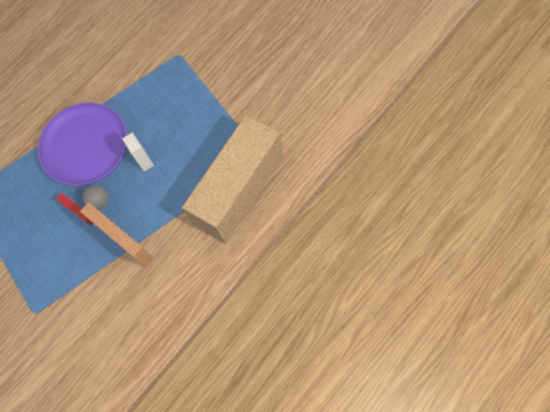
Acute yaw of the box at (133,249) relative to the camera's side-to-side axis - 39 degrees
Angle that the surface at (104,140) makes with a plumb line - 90 degrees
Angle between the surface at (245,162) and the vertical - 90 degrees
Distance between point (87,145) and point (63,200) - 10.2 cm
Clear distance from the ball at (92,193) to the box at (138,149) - 6.2 cm
